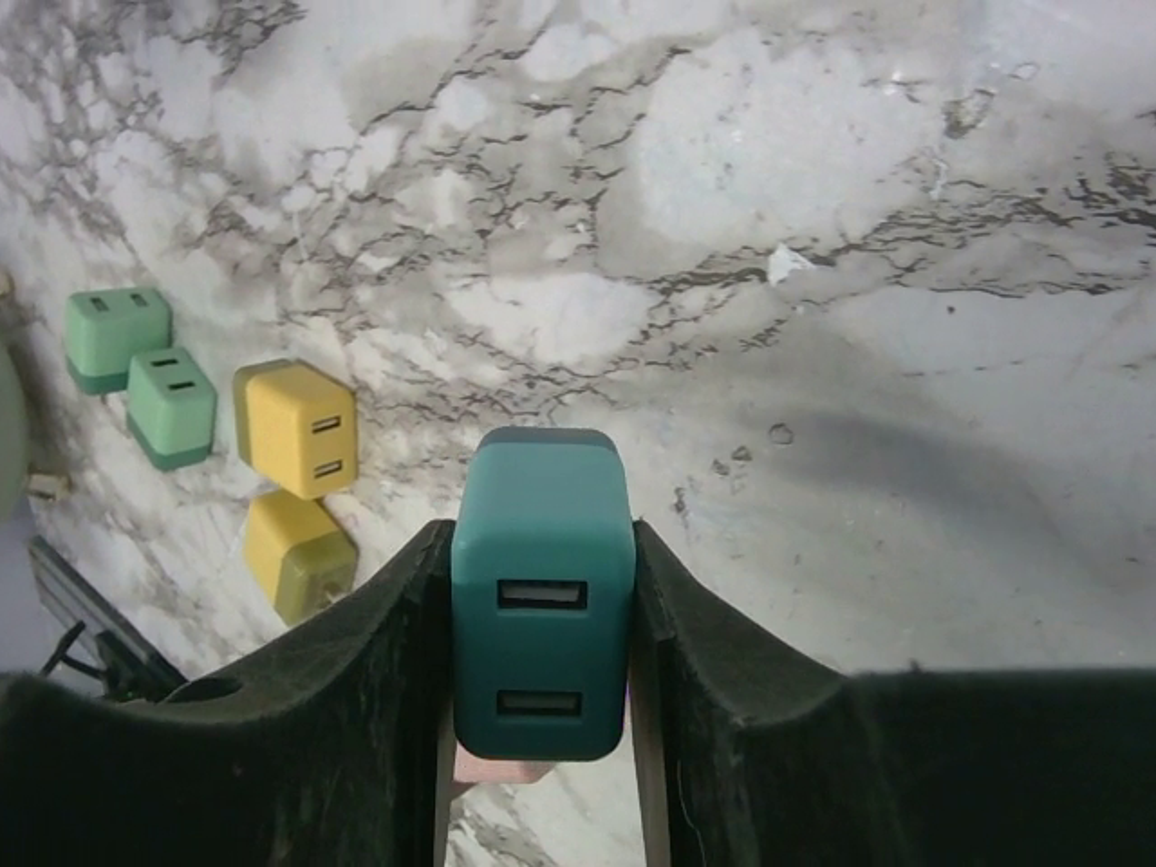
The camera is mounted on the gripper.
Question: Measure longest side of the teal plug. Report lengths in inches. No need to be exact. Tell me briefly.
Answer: End to end, the teal plug spans about 2 inches.

